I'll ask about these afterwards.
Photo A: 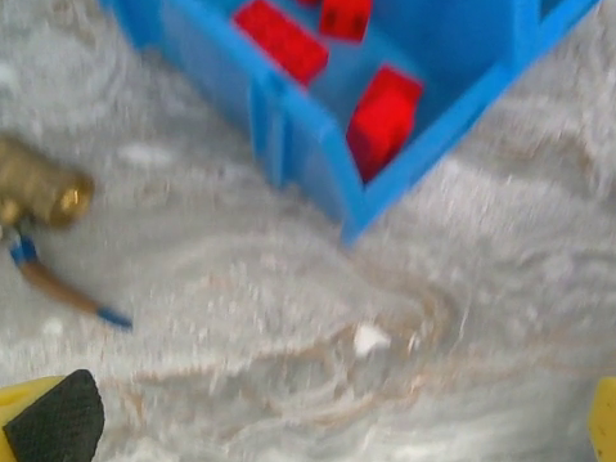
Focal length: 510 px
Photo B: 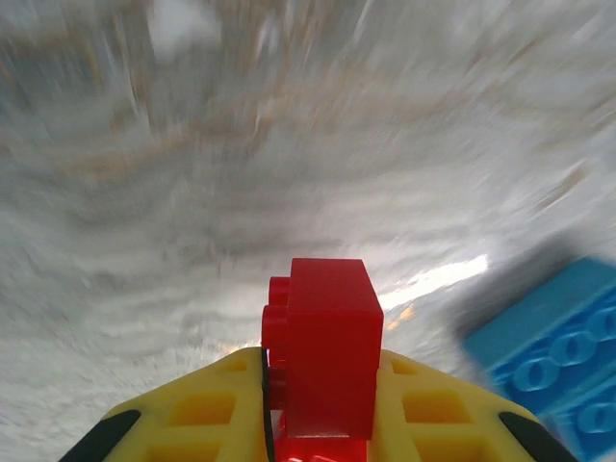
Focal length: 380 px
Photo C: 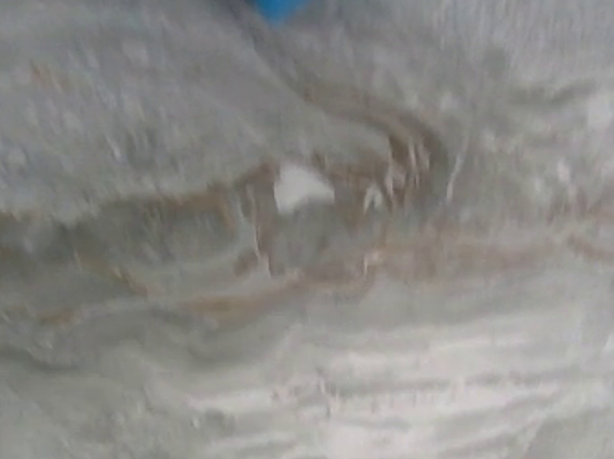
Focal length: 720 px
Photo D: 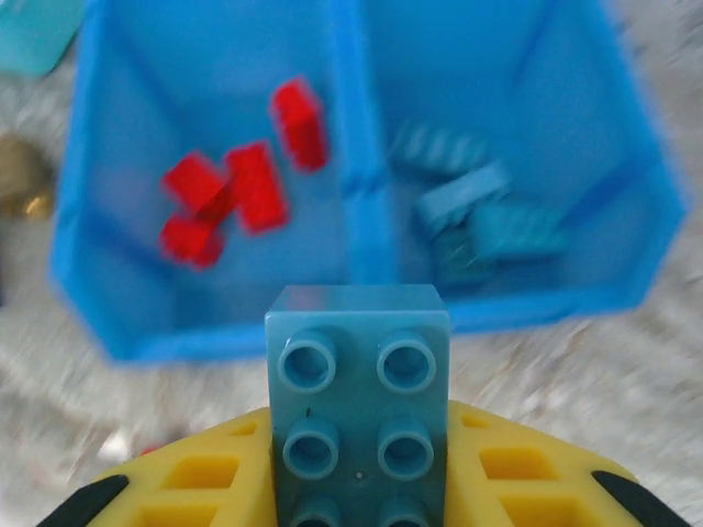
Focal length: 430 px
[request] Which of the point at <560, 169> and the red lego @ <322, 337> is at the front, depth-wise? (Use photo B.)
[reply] the red lego @ <322, 337>
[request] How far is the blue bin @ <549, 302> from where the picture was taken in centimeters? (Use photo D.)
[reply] approximately 24.4 centimeters
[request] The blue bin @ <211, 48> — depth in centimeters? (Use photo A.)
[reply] approximately 24.0 centimeters
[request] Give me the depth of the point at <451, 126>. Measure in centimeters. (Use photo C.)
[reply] approximately 27.6 centimeters
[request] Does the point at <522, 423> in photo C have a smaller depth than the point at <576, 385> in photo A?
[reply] yes
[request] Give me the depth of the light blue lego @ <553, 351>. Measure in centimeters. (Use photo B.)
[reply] approximately 13.4 centimeters
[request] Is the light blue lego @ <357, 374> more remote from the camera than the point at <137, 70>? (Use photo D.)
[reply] no
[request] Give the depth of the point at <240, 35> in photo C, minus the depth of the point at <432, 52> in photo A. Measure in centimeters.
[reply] -5.8 centimeters
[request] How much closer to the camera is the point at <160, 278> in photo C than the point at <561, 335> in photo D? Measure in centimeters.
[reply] 5.0 centimeters
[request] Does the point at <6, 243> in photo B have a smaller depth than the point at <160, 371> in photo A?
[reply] yes
